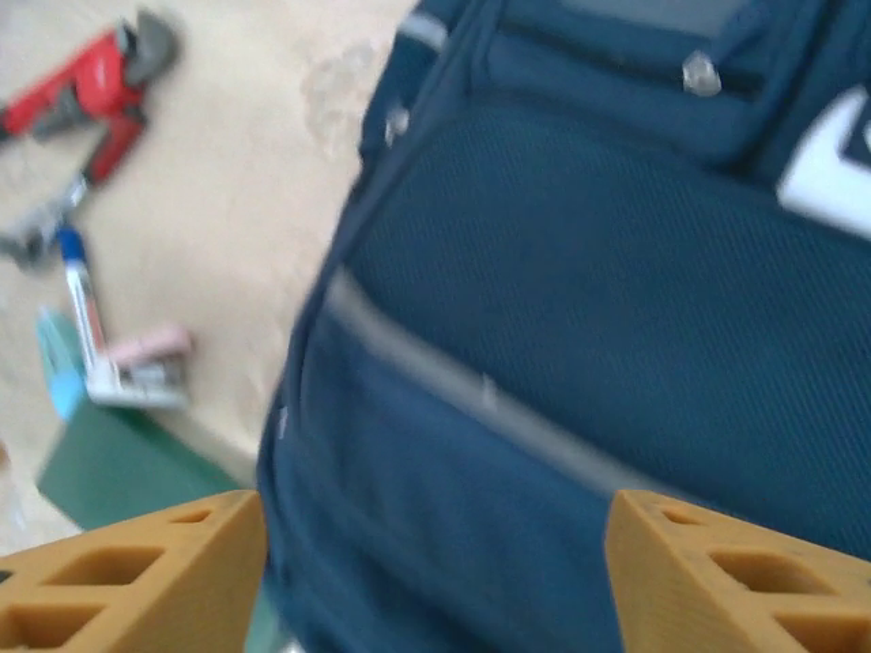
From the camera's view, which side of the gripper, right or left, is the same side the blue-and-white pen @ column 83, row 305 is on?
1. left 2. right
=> 1
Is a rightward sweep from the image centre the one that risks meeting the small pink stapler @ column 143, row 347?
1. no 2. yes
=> 1
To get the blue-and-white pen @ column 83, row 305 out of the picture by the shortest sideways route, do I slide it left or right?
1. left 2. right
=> 1
